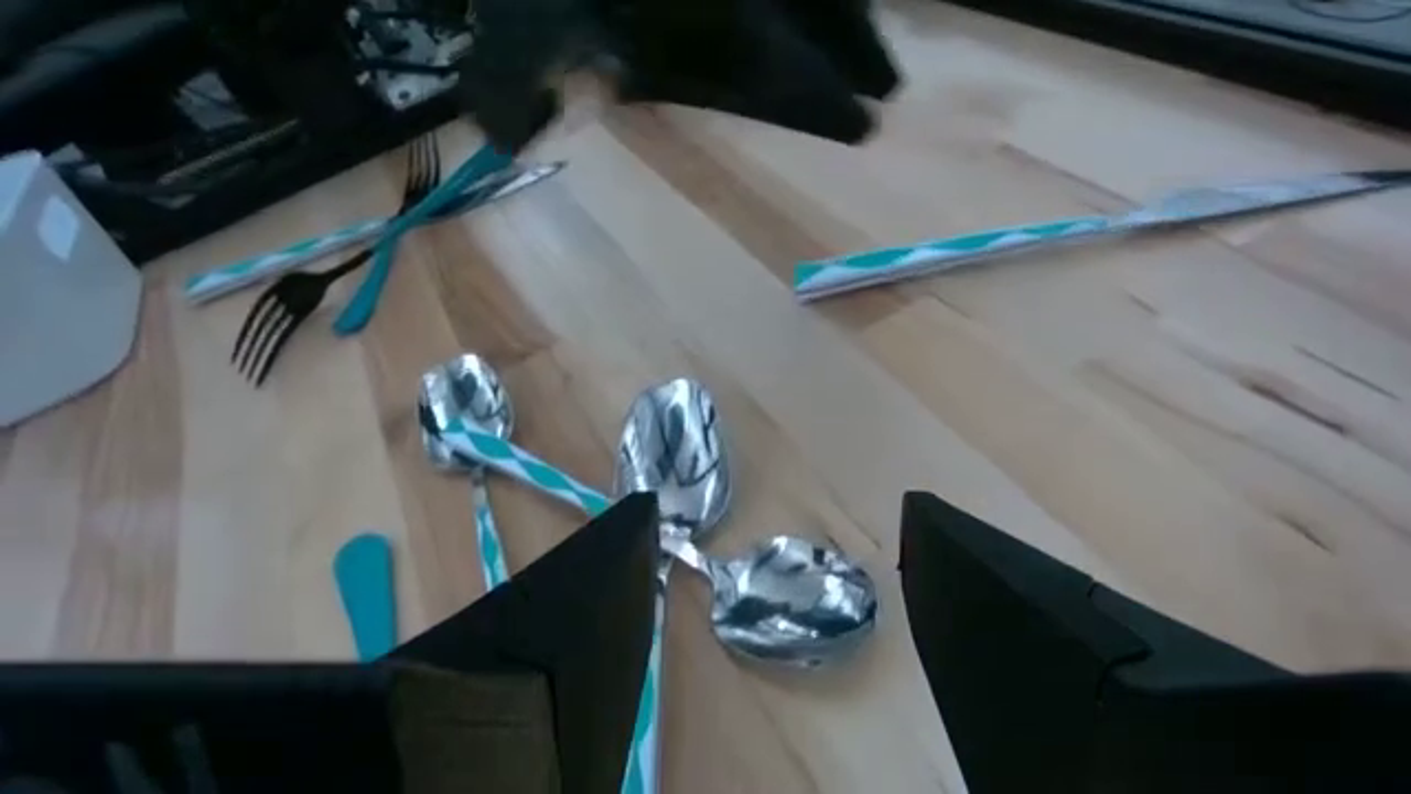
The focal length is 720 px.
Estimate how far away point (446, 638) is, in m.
0.061
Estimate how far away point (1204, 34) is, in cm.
32.7
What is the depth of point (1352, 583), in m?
0.171
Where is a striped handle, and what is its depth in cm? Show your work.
Position in the image: (825, 276)
Edges: (795, 284), (1103, 217)
Span in pixels = sqrt((1103 - 795)**2 + (284 - 217)**2) = 315 px
True span ~ 12.0 cm
Distance = focal length * true span / span in pixels = 720 * 12.0 / 315 = 27.4 cm
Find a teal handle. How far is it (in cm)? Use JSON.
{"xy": [364, 554], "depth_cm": 25.1}
